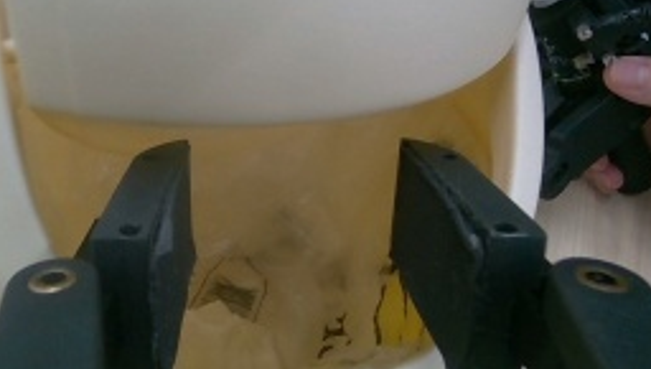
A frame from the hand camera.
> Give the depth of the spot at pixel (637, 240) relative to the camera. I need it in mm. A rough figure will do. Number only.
352
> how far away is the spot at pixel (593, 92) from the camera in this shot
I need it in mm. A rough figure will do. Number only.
289
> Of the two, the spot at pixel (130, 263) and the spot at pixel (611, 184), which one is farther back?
spot at pixel (611, 184)
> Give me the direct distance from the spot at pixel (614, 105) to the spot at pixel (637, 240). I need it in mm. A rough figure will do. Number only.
106
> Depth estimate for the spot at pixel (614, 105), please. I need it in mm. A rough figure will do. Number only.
284
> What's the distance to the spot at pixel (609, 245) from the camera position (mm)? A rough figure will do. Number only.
343
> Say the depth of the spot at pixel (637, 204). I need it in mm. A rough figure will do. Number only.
374
